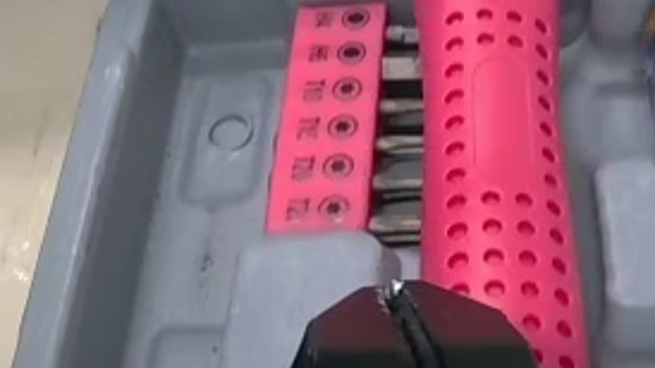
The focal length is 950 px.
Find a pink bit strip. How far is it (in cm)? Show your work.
Location: (340, 115)
Endpoints: (281, 113), (381, 121)
Size in pixels = √((381 − 281)² + (121 − 113)²) = 100 px
True size ≈ 1.7 cm
Depth = focal length × true size ÷ size in pixels = 950 × 1.7 ÷ 100 = 16.1 cm
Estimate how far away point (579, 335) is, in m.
0.127
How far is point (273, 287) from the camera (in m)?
0.140
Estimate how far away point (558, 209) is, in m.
0.139
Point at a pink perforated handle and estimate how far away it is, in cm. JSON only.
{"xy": [498, 211], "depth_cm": 13.7}
